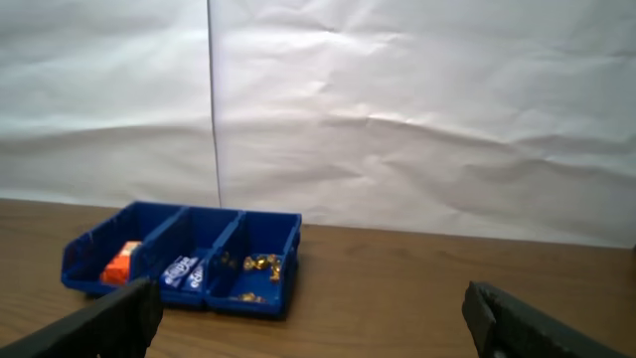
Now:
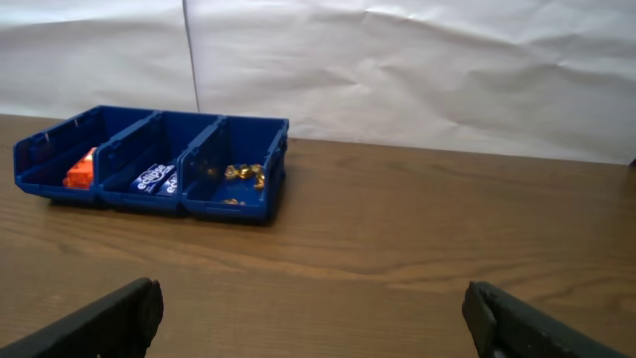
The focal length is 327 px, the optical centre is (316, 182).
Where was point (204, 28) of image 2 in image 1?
[228, 131]
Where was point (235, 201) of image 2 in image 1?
[252, 296]
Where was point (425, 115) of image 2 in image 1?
[428, 204]
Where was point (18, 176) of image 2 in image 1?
[64, 274]
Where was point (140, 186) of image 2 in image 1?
[167, 281]
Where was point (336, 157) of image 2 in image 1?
[345, 244]
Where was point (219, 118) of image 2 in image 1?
[239, 214]
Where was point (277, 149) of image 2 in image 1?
[291, 249]
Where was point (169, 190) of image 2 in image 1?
[193, 285]
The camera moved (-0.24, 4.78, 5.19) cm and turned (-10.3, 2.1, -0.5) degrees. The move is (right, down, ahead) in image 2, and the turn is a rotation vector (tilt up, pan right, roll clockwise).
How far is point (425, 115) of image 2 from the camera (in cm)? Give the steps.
Match in image 1: (428, 204)
Lens distortion: small
Corrected for the turn = (428, 204) rotated by (10.3, -2.1, 0.5) degrees = (415, 146)
Parallax in y = 146 - 115 = 31 px
Pixels from centre = 146 - 182 = -36 px
Depth = (focal length * move down - pixels from centre * move ahead) / parallax = (327 * 4.78 - (-36) * 5.19) / 31 = (1563.06 - (-186.84)) / 31 = 1749.9 / 31 = 56.4 cm
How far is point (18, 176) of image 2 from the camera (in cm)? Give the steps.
Match in image 1: (64, 274)
Lens distortion: small
Corrected for the turn = (64, 274) rotated by (10.3, -2.1, 0.5) degrees = (53, 213)
Parallax in y = 213 - 176 = 37 px
Pixels from centre = 213 - 182 = 31 px
Depth = (focal length * move down - pixels from centre * move ahead) / parallax = (327 * 4.78 - 31 * 5.19) / 37 = (1563.06 - 160.89) / 37 = 1402.17 / 37 = 37.9 cm
